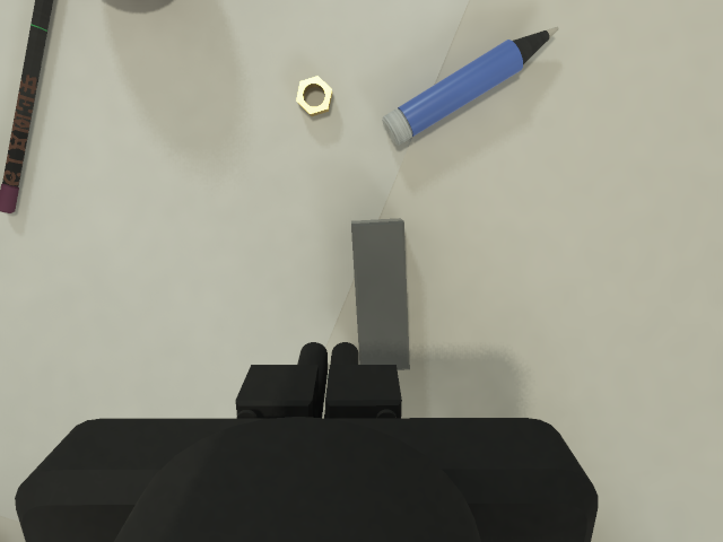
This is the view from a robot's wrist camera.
Find the distance between the marker seen at (462, 86) and the block seen at (381, 291). Report lengths in centimeters.
10.7 cm
how much farther is point (715, 323) compared to the nut seen at (312, 84)
Report lengths in centimeters.
3.6 cm
Estimate how far from the lens the block seen at (381, 291) is. Report lengths in centimeters.
22.8 cm
Could you work out the distance between point (611, 334) and the nut seen at (312, 84)? Report lengths in centimeters.
21.5 cm
Please give distance of point (715, 323) from the pencil seen at (25, 104). Report lengths in centimeters.
38.7 cm
What's the camera's distance to the pencil seen at (25, 104)? Report lengths in centimeters.
22.1 cm
The marker seen at (462, 86) is how far from the camera? Report lengths in centimeters.
21.5 cm
